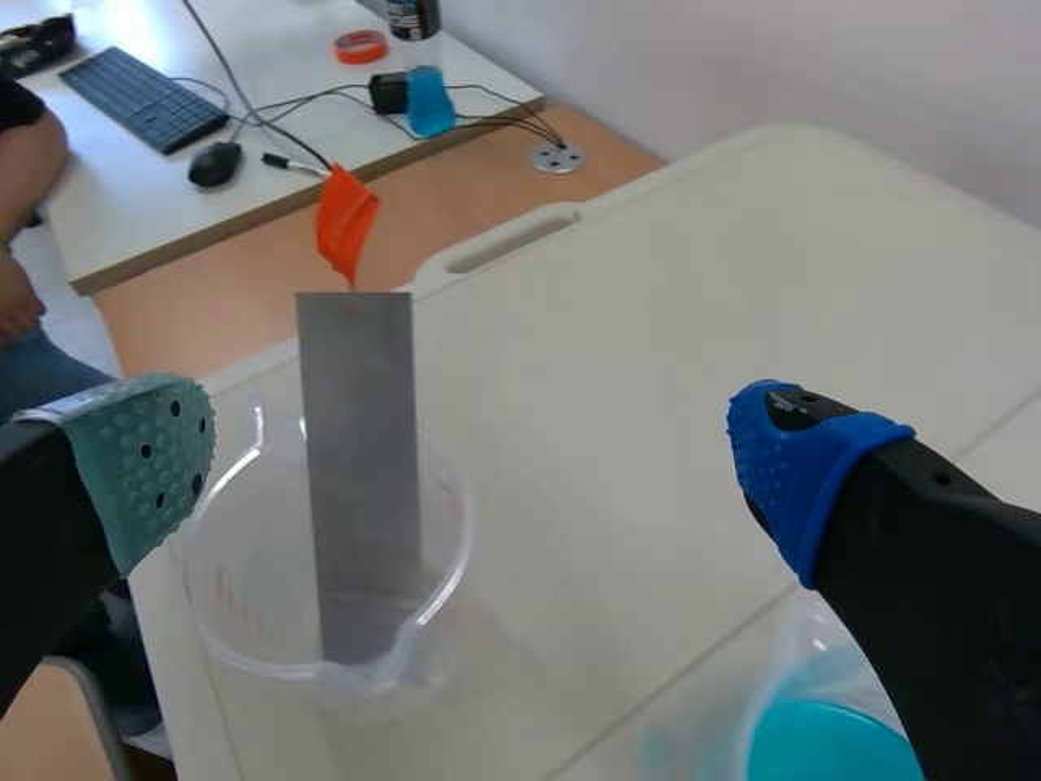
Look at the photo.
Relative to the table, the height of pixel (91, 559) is 7.6 inches.
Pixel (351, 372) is 4.0 inches above the table.
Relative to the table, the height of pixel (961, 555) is 7.9 inches.
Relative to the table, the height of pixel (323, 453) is 3.1 inches.
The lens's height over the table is 10.6 inches.
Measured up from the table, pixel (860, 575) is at 7.3 inches.
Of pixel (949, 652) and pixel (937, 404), pixel (937, 404) is lower.
